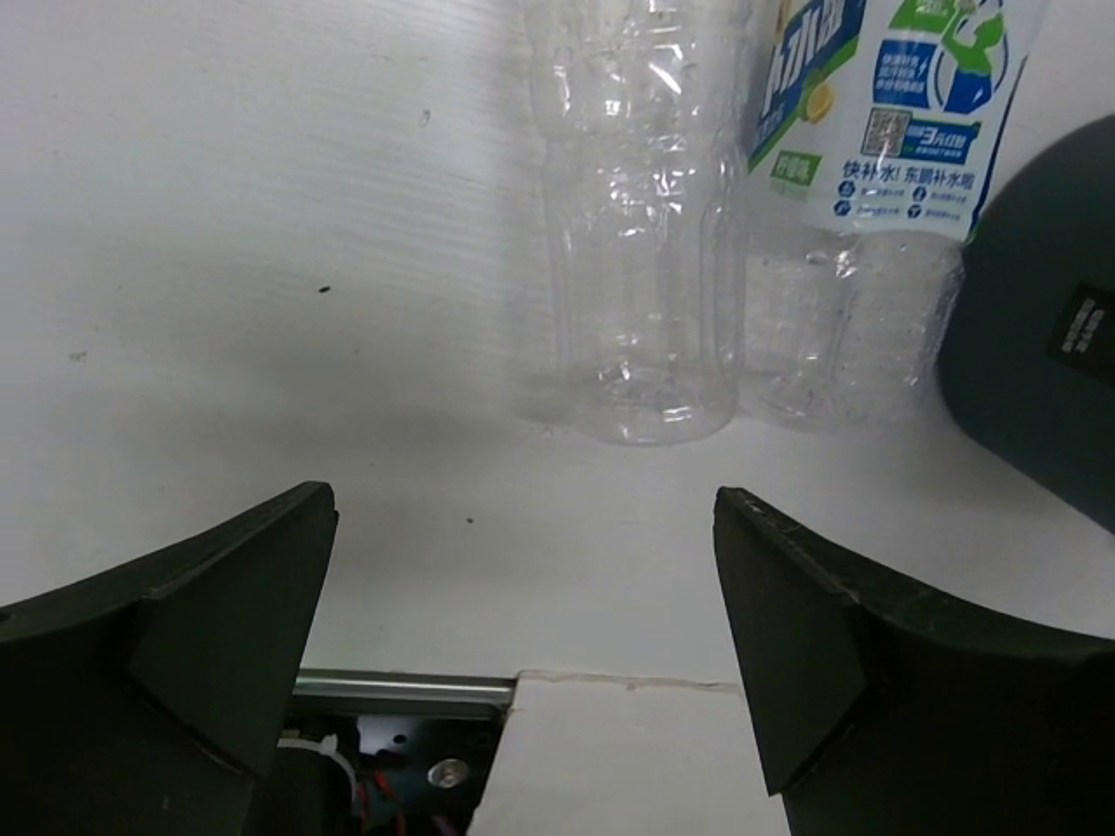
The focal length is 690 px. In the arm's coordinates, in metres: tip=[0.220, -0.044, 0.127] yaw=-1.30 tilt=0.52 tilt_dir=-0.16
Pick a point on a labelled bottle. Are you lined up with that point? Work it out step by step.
Labelled bottle: at (636, 79)
Where the gripper would land: (458, 343)
Error right in the picture ~ 0.046 m
Error up in the picture ~ 0.086 m
Picture right, in the arm's axes = (cos(yaw), sin(yaw)) = (cos(-1.30), sin(-1.30)) = (0.267, -0.964)
Picture up, in the arm's axes = (-sin(yaw), cos(yaw)) = (0.964, 0.267)
Move = error right * picture right + error up * picture up = 0.046 * (0.267, -0.964) + 0.086 * (0.964, 0.267) = (0.095, -0.021) m
New position = tip + move = (0.220, -0.044) + (0.095, -0.021) = (0.315, -0.065) m
Length of the move = sqrt(0.095**2 + (-0.021)**2) = 0.097 m
Lined up (within 0.02 m)? 0.097 >= 0.02, so no
